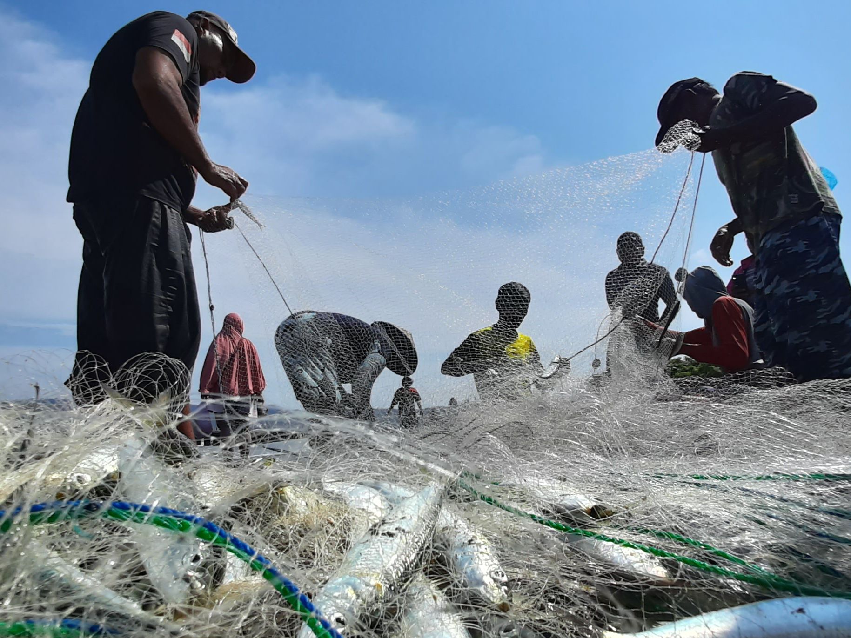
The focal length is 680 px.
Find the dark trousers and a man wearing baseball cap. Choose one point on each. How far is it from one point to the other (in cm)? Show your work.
Dark trousers: at (133, 289), depth ≈ 200.4 cm
Man wearing baseball cap: at (146, 190), depth ≈ 206.6 cm
Offset in the image plane ≈ 30.5 cm
Depth offset = 206.6 − 200.4 = 6.2 cm
Distance = √(offset in the image plane² + depth offset²) = √(30.5² + 6.2²) = 31.1 cm
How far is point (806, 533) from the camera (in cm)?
147.4
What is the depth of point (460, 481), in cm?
157.7
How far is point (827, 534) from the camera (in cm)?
146.3
